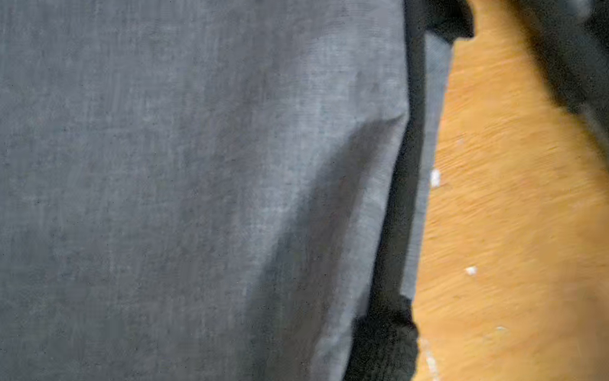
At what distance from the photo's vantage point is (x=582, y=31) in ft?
0.627

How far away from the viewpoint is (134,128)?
0.318 ft

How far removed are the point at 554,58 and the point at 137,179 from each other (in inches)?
8.51

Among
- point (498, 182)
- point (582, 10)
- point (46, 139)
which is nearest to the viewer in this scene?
point (46, 139)

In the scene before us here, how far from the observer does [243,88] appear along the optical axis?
0.330ft

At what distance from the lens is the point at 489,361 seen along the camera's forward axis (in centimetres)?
19.0

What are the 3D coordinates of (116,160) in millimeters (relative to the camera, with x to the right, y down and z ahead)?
(-46, -6, 95)

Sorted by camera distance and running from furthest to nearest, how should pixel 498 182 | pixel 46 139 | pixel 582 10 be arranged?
pixel 498 182
pixel 582 10
pixel 46 139

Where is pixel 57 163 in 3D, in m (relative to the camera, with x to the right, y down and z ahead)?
(-0.059, -0.006, 0.092)

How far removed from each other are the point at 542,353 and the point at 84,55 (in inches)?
9.02

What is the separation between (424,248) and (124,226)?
14.1 centimetres

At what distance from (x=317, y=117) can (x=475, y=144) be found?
0.141 metres

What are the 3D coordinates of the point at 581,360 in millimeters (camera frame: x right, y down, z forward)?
(144, 84, 208)

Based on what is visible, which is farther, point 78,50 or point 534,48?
point 534,48

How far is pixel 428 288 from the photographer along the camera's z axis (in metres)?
0.188

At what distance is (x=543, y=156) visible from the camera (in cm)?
22.5

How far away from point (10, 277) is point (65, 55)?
0.052 meters

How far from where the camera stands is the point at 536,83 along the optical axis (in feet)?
0.764

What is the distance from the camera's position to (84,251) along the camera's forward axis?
9.1cm

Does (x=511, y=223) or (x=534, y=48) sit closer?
(x=511, y=223)

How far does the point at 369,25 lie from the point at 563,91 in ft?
0.533

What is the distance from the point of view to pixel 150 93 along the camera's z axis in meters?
0.099

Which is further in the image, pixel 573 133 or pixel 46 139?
pixel 573 133
